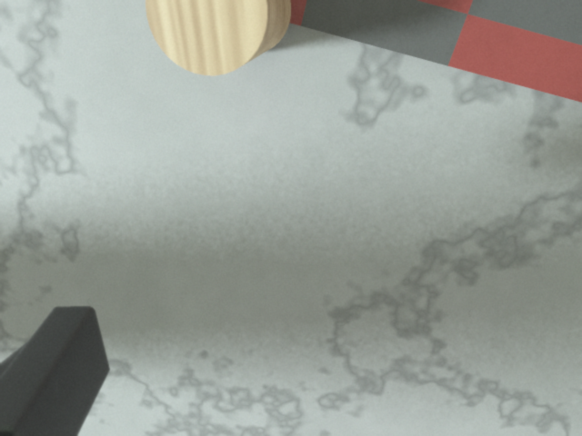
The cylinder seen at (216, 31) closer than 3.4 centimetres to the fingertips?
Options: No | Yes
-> No
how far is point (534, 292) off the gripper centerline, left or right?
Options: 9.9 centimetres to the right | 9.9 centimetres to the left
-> 9.9 centimetres to the right
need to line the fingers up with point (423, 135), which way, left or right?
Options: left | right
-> right
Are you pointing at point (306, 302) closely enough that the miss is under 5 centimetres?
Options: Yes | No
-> No
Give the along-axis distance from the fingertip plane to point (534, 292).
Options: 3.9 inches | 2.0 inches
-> 3.9 inches
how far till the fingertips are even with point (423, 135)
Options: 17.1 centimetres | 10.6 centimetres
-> 10.6 centimetres
